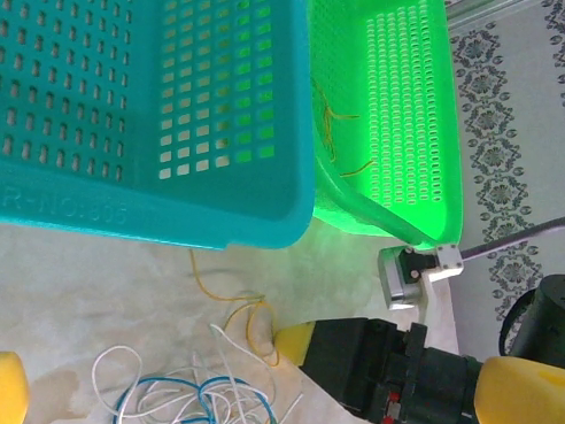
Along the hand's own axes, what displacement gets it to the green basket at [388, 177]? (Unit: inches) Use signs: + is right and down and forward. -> 5.6, 4.0, 14.5
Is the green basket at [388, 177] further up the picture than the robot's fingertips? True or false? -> True
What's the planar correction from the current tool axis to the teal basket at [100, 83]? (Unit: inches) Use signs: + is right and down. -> -3.5, -1.0
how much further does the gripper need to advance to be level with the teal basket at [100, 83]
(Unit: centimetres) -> 20.1
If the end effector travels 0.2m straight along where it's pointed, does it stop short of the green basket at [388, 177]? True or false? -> True
